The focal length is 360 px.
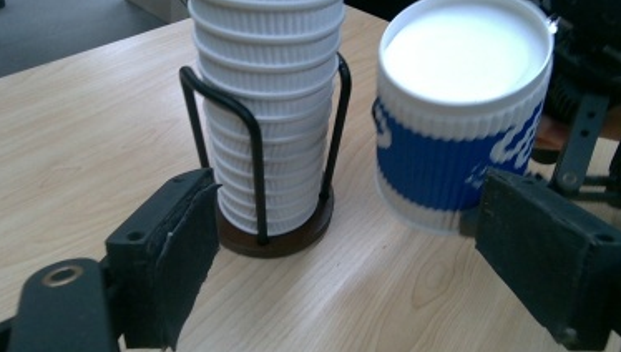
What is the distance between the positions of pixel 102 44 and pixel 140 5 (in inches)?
16.21

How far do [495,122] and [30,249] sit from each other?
11.79 inches

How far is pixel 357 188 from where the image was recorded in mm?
319

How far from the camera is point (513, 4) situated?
5.27 inches

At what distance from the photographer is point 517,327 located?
0.242 metres

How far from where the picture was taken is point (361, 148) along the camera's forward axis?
1.165 feet

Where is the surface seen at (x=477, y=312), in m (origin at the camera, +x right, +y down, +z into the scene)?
(0.114, 0.094, 0.247)

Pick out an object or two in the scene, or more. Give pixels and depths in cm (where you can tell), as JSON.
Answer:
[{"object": "wire holder", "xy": [261, 176]}, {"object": "blue cup", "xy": [454, 127], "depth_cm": 12.7}]

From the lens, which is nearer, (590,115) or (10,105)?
(590,115)

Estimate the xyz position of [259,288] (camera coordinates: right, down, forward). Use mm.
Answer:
(-35, 77, 248)

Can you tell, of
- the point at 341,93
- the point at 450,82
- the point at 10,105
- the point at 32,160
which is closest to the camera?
the point at 450,82

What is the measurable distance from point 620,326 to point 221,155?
19.6 centimetres

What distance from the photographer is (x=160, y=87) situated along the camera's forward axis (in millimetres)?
398

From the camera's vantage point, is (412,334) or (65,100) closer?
(412,334)

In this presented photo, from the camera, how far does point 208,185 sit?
89 millimetres

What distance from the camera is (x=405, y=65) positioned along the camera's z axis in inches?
5.23

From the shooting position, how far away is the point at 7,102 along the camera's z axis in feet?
1.179

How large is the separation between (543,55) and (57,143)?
37.2 cm
